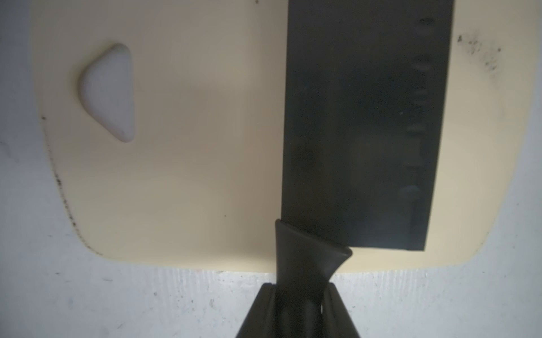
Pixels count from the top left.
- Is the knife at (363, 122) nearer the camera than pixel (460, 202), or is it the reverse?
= knife at (363, 122)
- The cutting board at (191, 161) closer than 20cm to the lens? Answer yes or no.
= Yes
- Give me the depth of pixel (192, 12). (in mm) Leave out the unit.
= 104
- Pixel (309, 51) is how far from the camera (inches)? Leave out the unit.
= 3.4
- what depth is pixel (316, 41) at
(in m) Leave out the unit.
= 0.086
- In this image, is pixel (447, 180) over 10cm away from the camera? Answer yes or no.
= Yes
